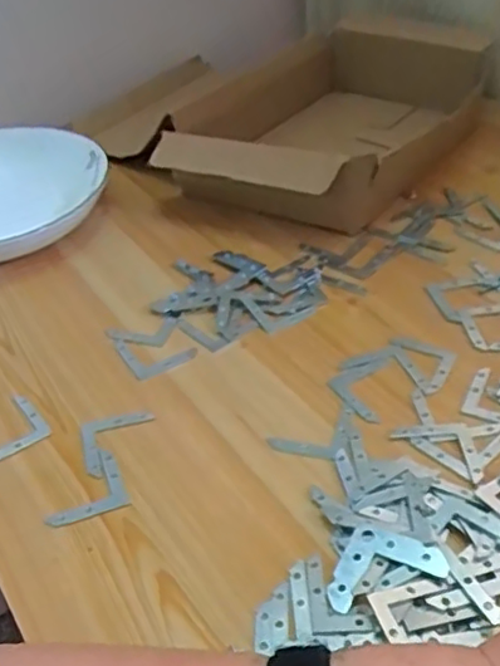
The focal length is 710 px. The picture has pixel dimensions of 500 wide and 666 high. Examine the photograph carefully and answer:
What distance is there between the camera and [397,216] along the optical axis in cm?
59.8

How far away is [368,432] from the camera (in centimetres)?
39.4

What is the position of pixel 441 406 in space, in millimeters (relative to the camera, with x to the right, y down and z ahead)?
(111, 43, 411)

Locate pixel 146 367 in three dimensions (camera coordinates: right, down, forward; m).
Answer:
(-0.067, 0.023, 0.454)

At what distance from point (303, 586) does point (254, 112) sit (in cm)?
57.0

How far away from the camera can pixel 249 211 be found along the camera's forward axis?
2.022 feet

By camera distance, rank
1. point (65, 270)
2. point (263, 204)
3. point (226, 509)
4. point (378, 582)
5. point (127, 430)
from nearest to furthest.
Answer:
point (378, 582) < point (226, 509) < point (127, 430) < point (65, 270) < point (263, 204)

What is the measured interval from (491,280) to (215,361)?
0.207 m

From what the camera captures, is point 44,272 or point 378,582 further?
point 44,272

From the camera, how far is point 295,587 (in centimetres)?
31.7

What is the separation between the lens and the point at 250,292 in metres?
0.510

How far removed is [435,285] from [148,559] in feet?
0.961

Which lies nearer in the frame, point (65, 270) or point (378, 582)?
point (378, 582)

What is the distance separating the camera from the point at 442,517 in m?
0.337

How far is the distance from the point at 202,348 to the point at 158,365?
3.1 centimetres

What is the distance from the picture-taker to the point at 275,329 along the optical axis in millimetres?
481

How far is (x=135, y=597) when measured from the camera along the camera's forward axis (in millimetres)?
316

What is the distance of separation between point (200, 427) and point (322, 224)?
0.251m

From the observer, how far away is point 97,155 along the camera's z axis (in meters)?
0.668

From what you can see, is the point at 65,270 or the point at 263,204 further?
the point at 263,204

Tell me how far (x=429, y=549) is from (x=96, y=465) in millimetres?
183

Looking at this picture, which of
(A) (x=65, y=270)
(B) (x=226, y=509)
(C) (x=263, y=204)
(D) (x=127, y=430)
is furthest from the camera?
(C) (x=263, y=204)

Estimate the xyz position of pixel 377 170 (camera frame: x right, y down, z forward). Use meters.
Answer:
(0.097, -0.122, 0.557)
